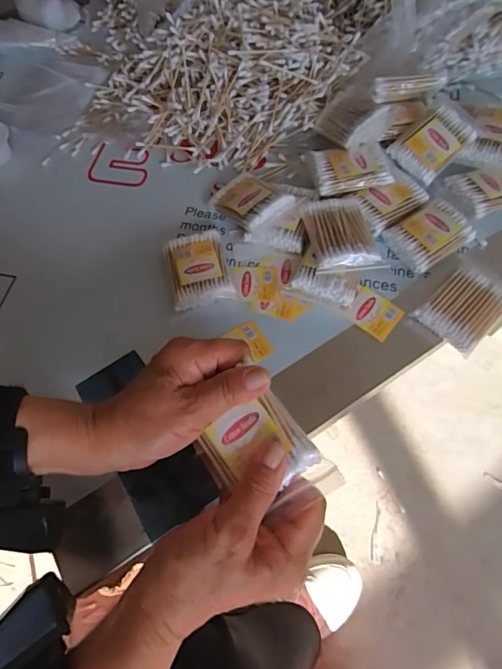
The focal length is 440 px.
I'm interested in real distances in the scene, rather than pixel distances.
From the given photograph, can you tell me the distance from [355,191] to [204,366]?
266 millimetres

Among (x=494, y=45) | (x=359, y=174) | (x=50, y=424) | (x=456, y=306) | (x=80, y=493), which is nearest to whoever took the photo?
(x=50, y=424)

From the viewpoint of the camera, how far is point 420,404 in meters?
0.840

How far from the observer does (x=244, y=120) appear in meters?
0.486

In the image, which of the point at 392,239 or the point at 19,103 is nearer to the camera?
the point at 392,239

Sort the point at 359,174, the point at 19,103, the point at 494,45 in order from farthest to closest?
the point at 19,103 → the point at 494,45 → the point at 359,174

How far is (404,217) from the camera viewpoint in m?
0.438

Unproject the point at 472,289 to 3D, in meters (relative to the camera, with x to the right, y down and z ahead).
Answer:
(0.198, -0.042, 0.402)

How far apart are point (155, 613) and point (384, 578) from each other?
1.968 ft

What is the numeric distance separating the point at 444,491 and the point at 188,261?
62.7 centimetres

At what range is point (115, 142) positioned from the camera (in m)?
0.505

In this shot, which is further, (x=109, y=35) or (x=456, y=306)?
(x=109, y=35)

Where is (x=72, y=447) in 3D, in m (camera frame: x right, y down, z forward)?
(-0.105, 0.065, 0.261)

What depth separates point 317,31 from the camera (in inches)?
19.29

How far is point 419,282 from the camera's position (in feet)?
1.393

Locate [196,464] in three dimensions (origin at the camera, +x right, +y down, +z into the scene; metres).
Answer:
(-0.044, 0.102, 0.360)

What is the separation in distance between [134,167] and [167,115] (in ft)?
0.236

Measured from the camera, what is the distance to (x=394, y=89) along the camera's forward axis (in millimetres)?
459

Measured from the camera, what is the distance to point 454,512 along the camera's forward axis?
76.9cm

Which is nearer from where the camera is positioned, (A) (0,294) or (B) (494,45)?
(A) (0,294)

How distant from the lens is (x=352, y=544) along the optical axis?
2.465 ft

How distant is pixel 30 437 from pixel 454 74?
1.900 ft

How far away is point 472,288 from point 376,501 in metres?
0.493
